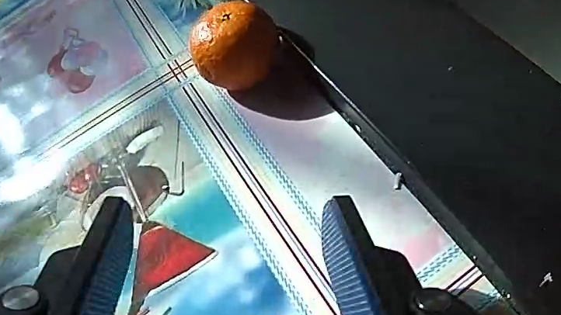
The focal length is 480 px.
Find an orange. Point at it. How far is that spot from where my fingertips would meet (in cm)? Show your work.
Where the fingertips would meet: pixel (228, 221), depth ~ 12.9 cm
Orange: pixel (231, 42), depth ~ 18.7 cm
Ahead = object depth - fingertip depth = 18.7 - 12.9 = 5.8 cm
Right of the fingertips ~ 0.2 cm
Down from the fingertips ~ -5.5 cm
Distance = sqrt(ahead**2 + right**2 + down**2) = sqrt(5.8**2 + 0.2**2 + (-5.5)**2) = 8.0 cm
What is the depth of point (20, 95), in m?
0.260
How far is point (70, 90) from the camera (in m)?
0.247
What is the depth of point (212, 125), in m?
0.199
